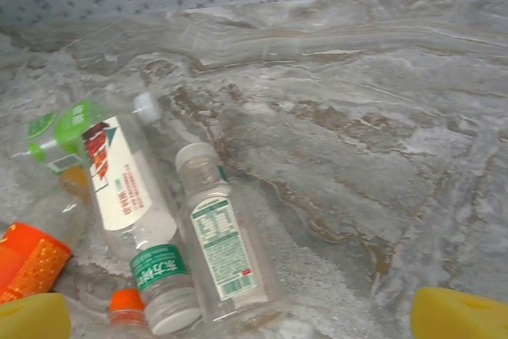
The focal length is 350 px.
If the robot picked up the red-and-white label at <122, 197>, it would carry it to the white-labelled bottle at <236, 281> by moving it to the right in the frame.
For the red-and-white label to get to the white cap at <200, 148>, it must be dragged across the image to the right.
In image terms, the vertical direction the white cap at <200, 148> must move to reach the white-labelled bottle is down.
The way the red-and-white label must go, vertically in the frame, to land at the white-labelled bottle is down.
